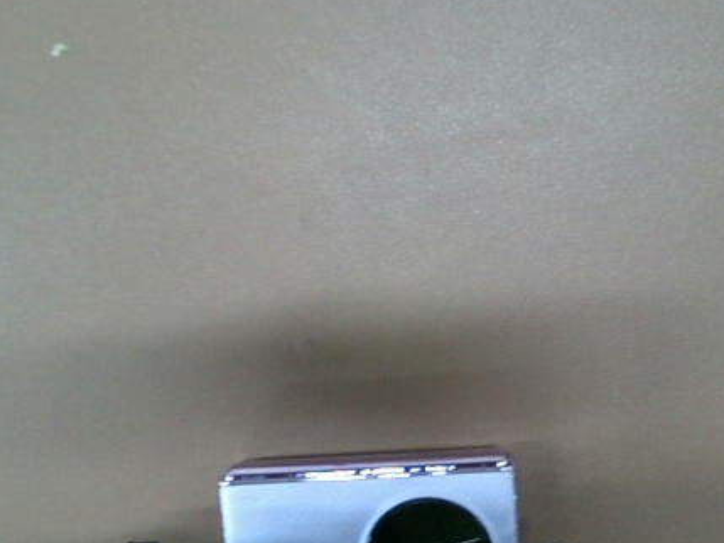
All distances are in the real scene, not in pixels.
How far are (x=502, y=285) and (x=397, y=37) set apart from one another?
0.067 m

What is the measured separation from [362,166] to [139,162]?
0.057 meters

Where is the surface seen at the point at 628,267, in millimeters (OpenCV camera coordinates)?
(68, -1, 162)

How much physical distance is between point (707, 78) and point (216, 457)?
15.8 centimetres

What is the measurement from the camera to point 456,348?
0.167 metres

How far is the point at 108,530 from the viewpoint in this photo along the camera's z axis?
0.577 ft

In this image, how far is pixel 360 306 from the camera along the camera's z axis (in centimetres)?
16.8

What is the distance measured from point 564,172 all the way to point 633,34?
37 millimetres

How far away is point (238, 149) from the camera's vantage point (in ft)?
0.554

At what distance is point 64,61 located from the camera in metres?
0.171

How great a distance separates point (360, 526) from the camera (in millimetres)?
151

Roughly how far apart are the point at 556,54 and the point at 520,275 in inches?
2.17

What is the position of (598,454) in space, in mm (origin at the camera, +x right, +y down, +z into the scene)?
(62, 48, 165)

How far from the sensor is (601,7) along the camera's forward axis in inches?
6.31

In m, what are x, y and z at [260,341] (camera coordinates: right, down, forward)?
(-0.026, 0.018, 0.170)

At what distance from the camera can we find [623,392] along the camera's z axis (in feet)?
0.536

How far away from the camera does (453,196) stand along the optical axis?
16.5 centimetres

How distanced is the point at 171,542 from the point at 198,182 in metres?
0.096
